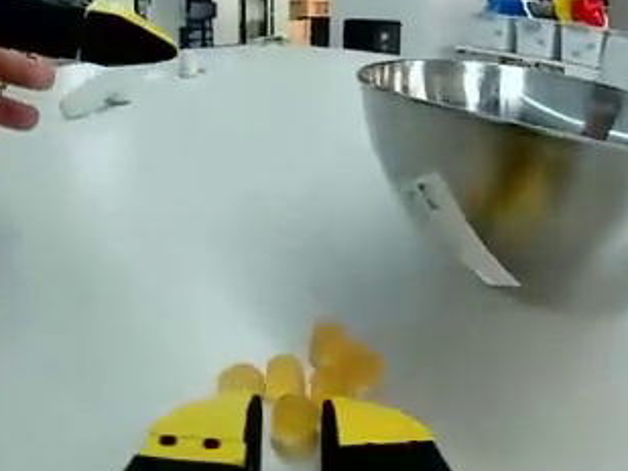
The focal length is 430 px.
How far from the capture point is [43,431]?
0.358 feet

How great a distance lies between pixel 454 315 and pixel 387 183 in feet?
0.483

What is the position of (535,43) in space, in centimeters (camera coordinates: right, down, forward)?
(131.7, -108.0, 208.2)

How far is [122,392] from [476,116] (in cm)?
14.0

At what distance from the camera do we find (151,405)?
0.419 feet

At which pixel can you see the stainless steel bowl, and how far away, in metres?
(568, 199), 0.097 metres

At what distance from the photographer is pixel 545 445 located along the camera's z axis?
11.1 centimetres

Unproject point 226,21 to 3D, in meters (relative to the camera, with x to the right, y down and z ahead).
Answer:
(-1.248, -3.095, 5.566)

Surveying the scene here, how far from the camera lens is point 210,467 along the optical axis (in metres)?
0.072

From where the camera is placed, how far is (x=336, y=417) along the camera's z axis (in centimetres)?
9.6

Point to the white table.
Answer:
(129, 250)

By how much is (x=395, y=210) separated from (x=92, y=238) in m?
0.183

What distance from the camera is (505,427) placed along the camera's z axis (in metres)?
0.120

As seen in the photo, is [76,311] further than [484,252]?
Yes

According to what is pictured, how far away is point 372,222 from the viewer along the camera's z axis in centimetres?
24.9

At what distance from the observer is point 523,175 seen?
0.101m

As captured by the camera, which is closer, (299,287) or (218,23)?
(299,287)

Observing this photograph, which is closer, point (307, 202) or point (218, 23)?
point (307, 202)

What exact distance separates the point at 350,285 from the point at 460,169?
0.297 feet
